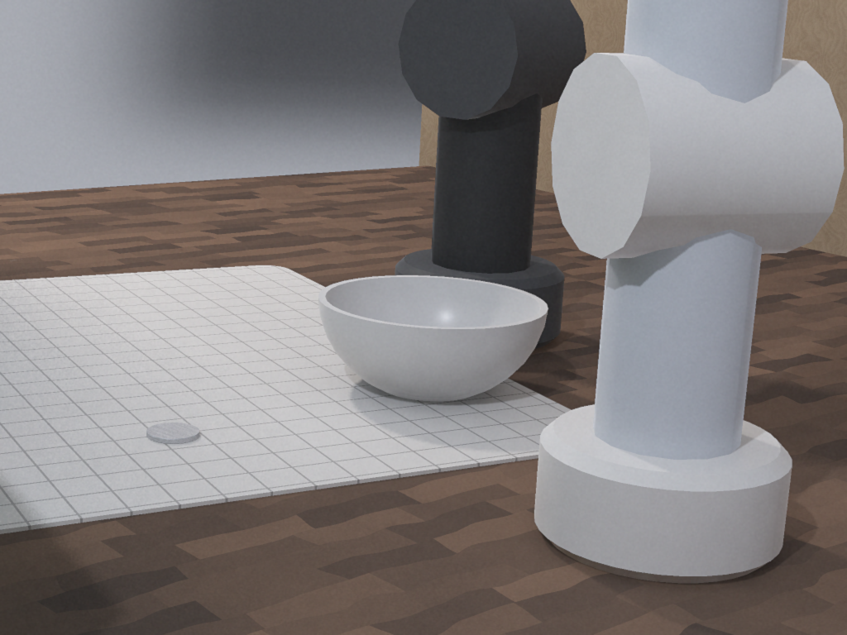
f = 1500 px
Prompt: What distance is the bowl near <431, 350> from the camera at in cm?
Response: 58.5

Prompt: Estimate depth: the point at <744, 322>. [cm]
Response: 45.5

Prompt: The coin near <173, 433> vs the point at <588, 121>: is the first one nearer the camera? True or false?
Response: false

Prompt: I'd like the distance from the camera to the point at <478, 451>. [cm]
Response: 55.8

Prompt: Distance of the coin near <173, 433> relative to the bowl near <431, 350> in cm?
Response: 10.5

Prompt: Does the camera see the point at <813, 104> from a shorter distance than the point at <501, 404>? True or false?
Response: true

